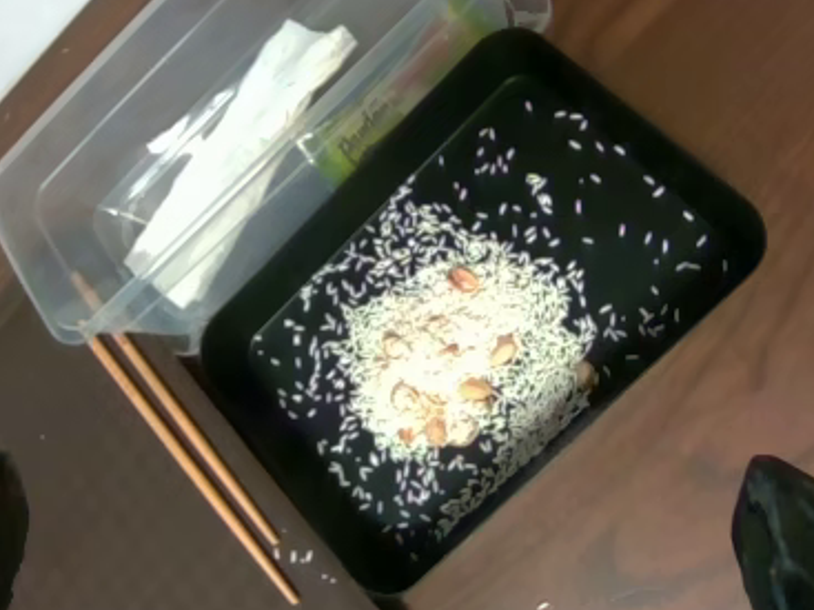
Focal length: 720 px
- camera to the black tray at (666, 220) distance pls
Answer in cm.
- 38.3 centimetres
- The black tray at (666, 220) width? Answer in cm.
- 19.0 centimetres
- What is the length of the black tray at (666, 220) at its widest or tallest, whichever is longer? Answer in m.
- 0.287 metres
